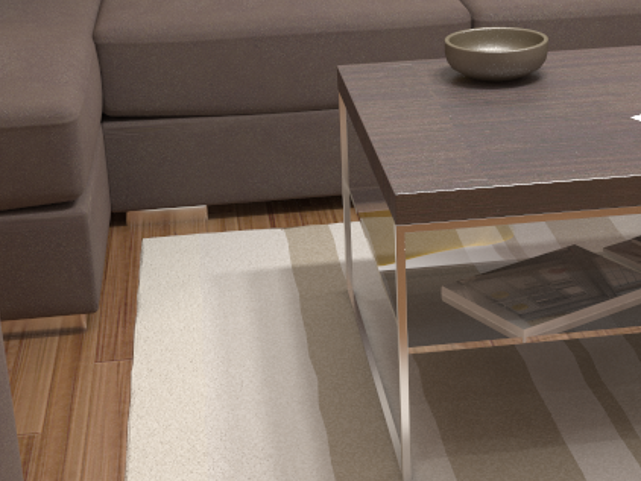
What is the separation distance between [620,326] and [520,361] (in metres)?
0.49

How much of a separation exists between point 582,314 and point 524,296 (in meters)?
0.12

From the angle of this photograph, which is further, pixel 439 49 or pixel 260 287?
pixel 439 49

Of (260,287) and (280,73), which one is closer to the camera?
(260,287)

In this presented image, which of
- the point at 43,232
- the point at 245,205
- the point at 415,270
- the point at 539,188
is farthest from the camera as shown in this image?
the point at 245,205

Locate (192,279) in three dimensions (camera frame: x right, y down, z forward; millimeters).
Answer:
(-313, 96, 3322)

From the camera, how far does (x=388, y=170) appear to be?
7.63 ft

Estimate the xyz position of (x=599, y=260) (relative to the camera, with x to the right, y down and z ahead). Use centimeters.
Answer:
(54, 4, 261)

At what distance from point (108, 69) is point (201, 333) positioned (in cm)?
85

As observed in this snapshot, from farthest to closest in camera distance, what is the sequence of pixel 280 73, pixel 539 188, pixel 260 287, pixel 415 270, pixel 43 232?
pixel 280 73 > pixel 260 287 > pixel 43 232 > pixel 415 270 > pixel 539 188

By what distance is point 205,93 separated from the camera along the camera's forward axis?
3.54 metres

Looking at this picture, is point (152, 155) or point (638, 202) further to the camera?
point (152, 155)

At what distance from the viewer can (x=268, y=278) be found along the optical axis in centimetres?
331

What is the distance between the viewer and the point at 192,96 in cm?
354

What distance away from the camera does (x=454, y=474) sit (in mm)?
2436

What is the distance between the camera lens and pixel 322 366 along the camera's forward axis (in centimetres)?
285

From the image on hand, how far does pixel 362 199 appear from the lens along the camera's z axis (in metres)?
3.03

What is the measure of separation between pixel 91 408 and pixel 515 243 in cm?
92

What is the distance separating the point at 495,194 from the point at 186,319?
109cm

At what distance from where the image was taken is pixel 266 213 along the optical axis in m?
3.74

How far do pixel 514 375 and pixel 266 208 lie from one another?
1196mm

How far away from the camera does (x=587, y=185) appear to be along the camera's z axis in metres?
2.24

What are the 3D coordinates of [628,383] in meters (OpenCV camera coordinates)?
(0.63, 0.29, 2.72)
